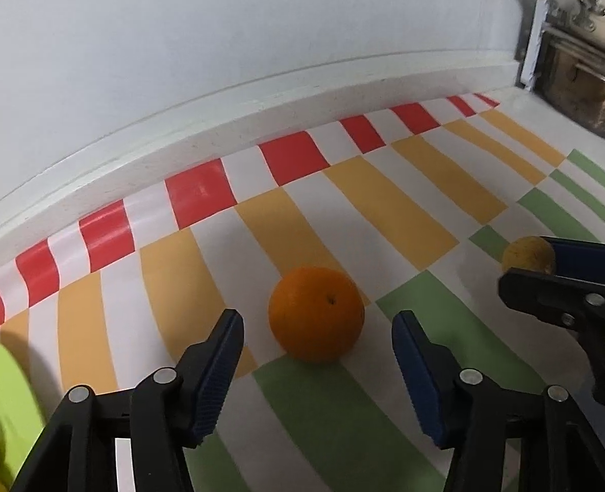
From where the camera stands, is the spot at pixel x=529, y=201 or the spot at pixel x=500, y=96 closer? spot at pixel x=529, y=201
From where the camera stands, is the spot at pixel x=403, y=442 or the spot at pixel x=484, y=201 closer? spot at pixel x=403, y=442
From where the camera stands, is the spot at pixel x=249, y=438 or the spot at pixel x=426, y=181 closer? spot at pixel x=249, y=438
Quick one: depth of the spot at pixel x=292, y=384 (meters)? 0.129
